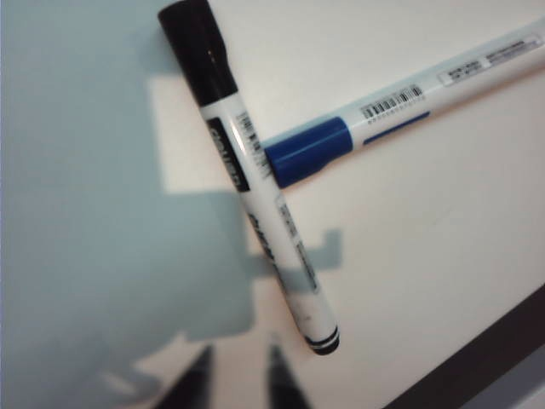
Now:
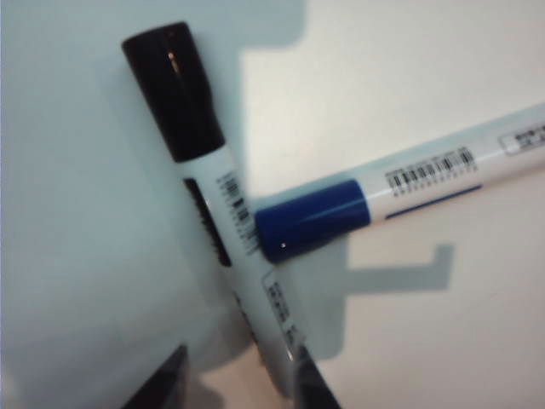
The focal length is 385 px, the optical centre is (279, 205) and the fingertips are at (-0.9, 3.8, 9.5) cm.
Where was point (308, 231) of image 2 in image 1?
[307, 158]
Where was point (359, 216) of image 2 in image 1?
[345, 143]
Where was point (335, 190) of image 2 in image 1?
[325, 124]
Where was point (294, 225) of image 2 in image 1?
[296, 154]
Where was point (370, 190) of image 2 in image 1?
[351, 122]
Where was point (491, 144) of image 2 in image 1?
[433, 80]
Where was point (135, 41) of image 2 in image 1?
[168, 11]
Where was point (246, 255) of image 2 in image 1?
[261, 179]
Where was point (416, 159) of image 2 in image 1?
[381, 96]
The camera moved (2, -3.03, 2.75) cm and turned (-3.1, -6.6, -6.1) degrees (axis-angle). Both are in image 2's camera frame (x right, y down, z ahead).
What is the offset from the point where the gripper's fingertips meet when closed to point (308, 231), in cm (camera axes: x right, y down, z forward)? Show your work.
Match in image 1: (307, 158)
Lens distortion: small
Corrected for the turn = (307, 158) rotated by (3.1, 6.6, 6.1) degrees = (359, 142)
Shift in y = 142 - 231 = -89 px
Pixels from centre = 142 - 205 = -63 px
Depth = (focal length * move down - pixels from centre * move ahead) / shift = (385 * (-3.03) - (-63) * 2.75) / (-89) = (-1166.55 - (-173.25)) / (-89) = -993.3 / (-89) = 11.2 cm
Right of the camera = (x - centre x) * depth / focal length = (308 - 279) * 11.2 / 385 = 0.8 cm
Down from the camera = (y - centre y) * depth / focal length = (231 - 205) * 11.2 / 385 = 0.8 cm
From the fingertips = (right, down, depth) - fingertips = (0.8, 0.8, 11.2) - (-0.9, 3.8, 9.5) = (1.7, -3.0, 1.7) cm
Between the fingers? no
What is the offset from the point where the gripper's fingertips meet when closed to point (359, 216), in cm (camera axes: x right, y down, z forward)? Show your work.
Match in image 1: (345, 143)
Lens distortion: small
Corrected for the turn = (345, 143) rotated by (3.1, 6.6, 6.1) degrees = (400, 129)
Shift in y = 129 - 216 = -87 px
Pixels from centre = 129 - 205 = -76 px
Depth = (focal length * move down - pixels from centre * move ahead) / shift = (385 * (-3.03) - (-76) * 2.75) / (-87) = (-1166.55 - (-209)) / (-87) = -957.55 / (-87) = 11.0 cm
Right of the camera = (x - centre x) * depth / focal length = (359 - 279) * 11.0 / 385 = 2.3 cm
Down from the camera = (y - centre y) * depth / focal length = (216 - 205) * 11.0 / 385 = 0.3 cm
From the fingertips = (right, down, depth) - fingertips = (2.3, 0.3, 11.0) - (-0.9, 3.8, 9.5) = (3.2, -3.5, 1.5) cm
Between the fingers? no
